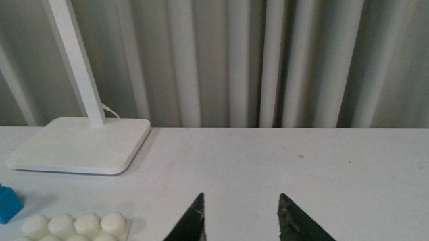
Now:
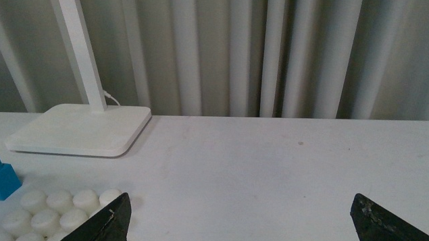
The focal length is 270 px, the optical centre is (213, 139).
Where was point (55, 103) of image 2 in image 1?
[54, 116]
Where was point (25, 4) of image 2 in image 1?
[20, 18]
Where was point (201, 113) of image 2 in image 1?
[201, 124]
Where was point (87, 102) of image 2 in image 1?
[86, 116]
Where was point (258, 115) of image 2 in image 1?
[258, 124]
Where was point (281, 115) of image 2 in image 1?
[281, 125]
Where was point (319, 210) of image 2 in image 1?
hidden
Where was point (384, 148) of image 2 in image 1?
[385, 160]
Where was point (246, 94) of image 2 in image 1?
[246, 103]
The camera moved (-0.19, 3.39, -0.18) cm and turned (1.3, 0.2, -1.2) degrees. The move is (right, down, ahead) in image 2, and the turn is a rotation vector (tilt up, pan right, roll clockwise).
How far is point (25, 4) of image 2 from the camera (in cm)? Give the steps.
Same point in image 1: (20, 18)
Lens distortion: small
Corrected for the turn = (20, 18) rotated by (-1.3, -0.2, 1.2) degrees = (23, 21)
Disparity in y = 21 - 4 = 17 px
Pixels from centre = 21 - 139 = -118 px
Depth = (focal length * move down - pixels from centre * move ahead) / disparity = (270 * 3.39 - (-118) * (-0.18)) / 17 = (915.3 - 21.24) / 17 = 894.06 / 17 = 52.6 cm
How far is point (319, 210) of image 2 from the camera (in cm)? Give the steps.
Same point in image 1: hidden, so can't triangulate
Depth ~ 31.9 cm
